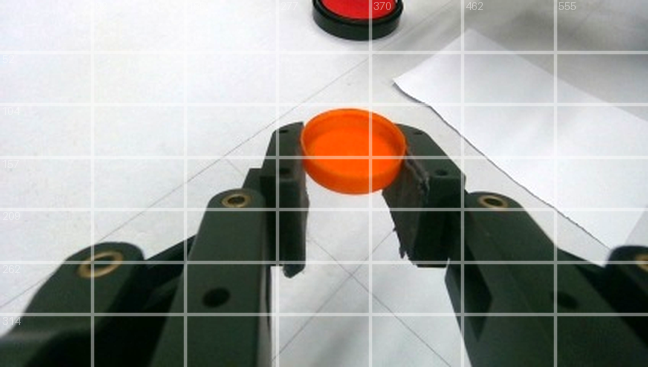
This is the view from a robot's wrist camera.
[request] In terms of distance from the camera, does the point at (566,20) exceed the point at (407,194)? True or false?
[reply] True.
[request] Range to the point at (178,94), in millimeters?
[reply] 204 millimeters.
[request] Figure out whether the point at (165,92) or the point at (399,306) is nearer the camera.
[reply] The point at (399,306).
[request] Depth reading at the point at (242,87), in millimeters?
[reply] 210 millimeters.
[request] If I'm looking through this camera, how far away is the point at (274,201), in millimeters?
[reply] 82 millimeters.
